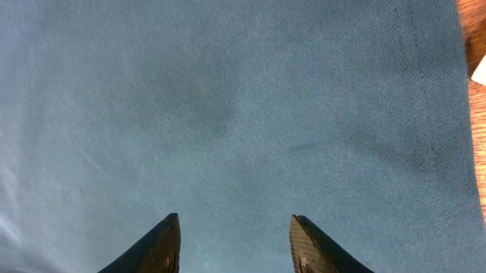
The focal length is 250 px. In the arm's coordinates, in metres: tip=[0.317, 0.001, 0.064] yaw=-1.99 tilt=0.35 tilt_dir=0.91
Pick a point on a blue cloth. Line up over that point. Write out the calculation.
Blue cloth: pixel (237, 114)
Going straight down, the gripper lands at: (279, 152)
Gap right in the picture ≈ -0.029 m
Gap up in the picture ≈ 0.022 m
Picture right, in the arm's axes = (cos(yaw), sin(yaw)) = (cos(-1.99), sin(-1.99)) = (-0.407, -0.913)
Picture up, in the arm's axes = (-sin(yaw), cos(yaw)) = (0.913, -0.407)
Move = gap right × picture right + gap up × picture up = -0.029 × (-0.407, -0.913) + 0.022 × (0.913, -0.407) = (0.032, 0.018) m
Target = tip + move = (0.317, 0.001) + (0.032, 0.018) = (0.349, 0.019) m
Length of the move = √(0.032² + 0.018²) = 0.037 m
Lined up before the move (within 0.02 m)? 0.037 ≥ 0.02, so no
